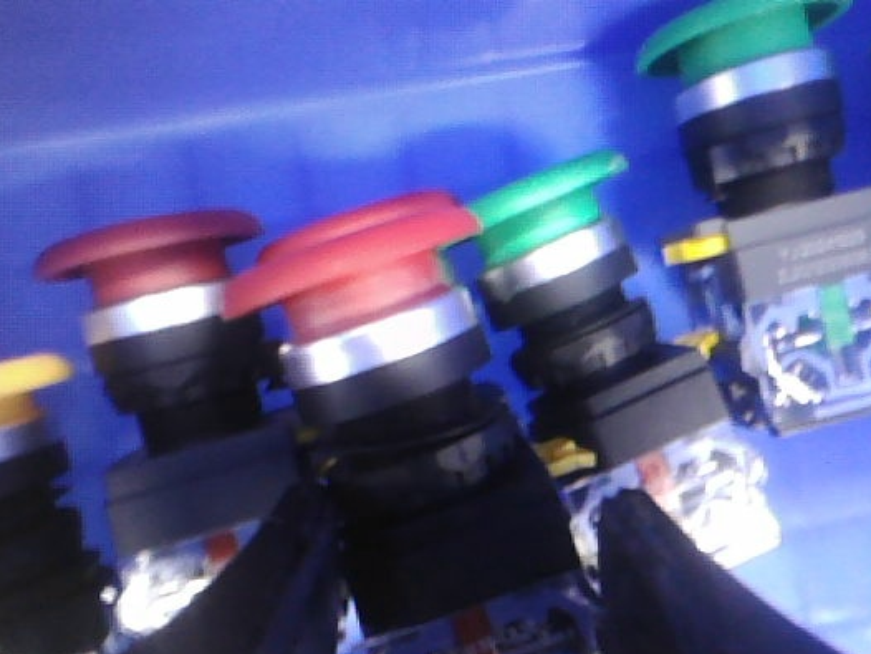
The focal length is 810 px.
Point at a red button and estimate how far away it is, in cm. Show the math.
Pixel: (129, 260)
Edge pixels: (142, 220), (158, 291)
Apparent size = sqrt((158 - 142)^2 + (291 - 220)^2) = 73 px
Physical size ≈ 1.2 cm
Distance from the camera = focal length * physical size / apparent size = 810 * 1.2 / 73 = 13.3 cm
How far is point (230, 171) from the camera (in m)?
0.162
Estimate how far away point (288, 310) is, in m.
0.123
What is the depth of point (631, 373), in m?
0.144
